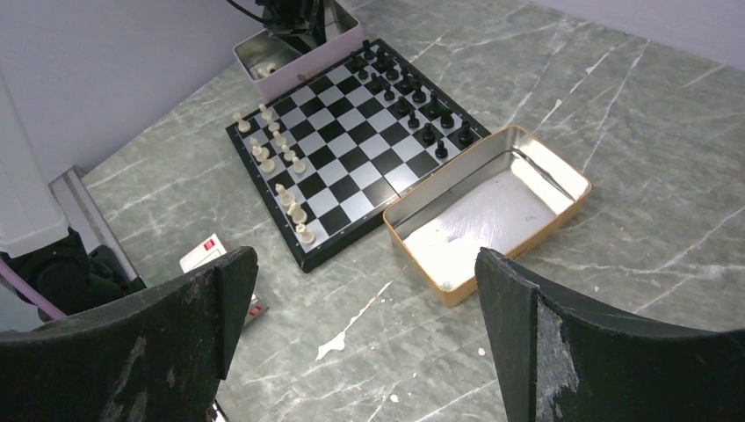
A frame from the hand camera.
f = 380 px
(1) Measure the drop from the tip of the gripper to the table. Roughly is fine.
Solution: 26 centimetres
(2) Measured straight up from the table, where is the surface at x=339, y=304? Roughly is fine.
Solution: 0 centimetres
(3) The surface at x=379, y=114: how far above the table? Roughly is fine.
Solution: 2 centimetres
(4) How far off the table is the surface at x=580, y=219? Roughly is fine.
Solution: 0 centimetres
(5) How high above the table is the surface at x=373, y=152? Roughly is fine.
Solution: 2 centimetres
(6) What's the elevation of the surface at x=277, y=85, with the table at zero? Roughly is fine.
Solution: 3 centimetres
